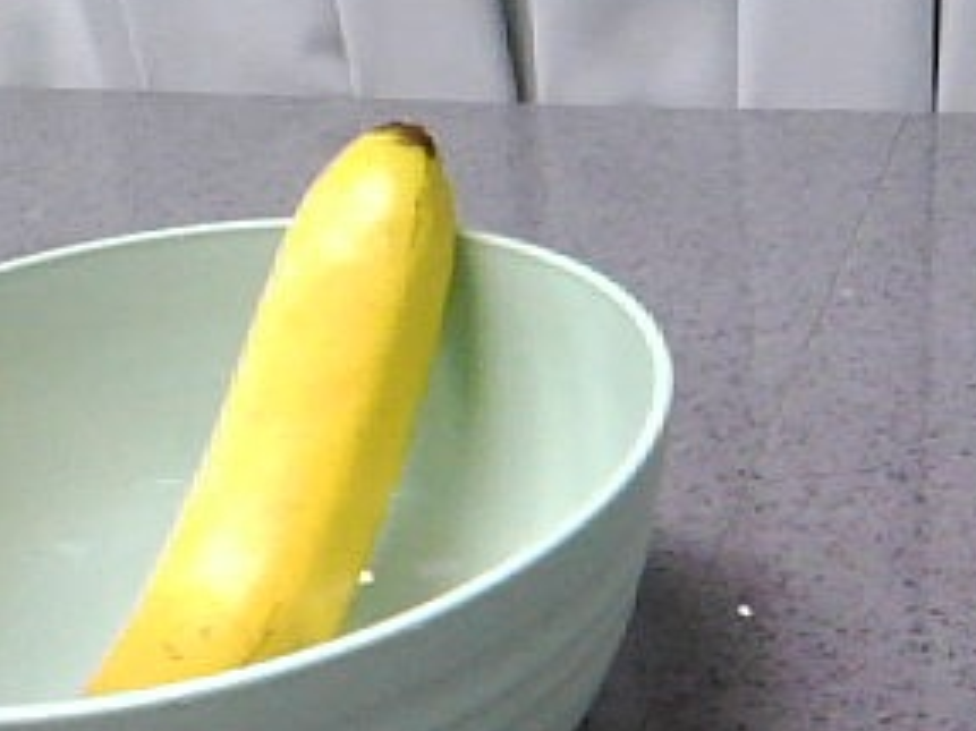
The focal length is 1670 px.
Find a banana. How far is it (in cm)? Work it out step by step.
Position in the image: (287, 498)
Endpoints: (224, 397), (399, 472)
Apparent size = sqrt((399 - 224)**2 + (472 - 397)**2) = 190 px
Real size ~ 4.1 cm
Distance = focal length * real size / apparent size = 1670 * 4.1 / 190 = 36.0 cm
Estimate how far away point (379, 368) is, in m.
0.363
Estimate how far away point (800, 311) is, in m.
0.569
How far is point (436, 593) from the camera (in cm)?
40.8
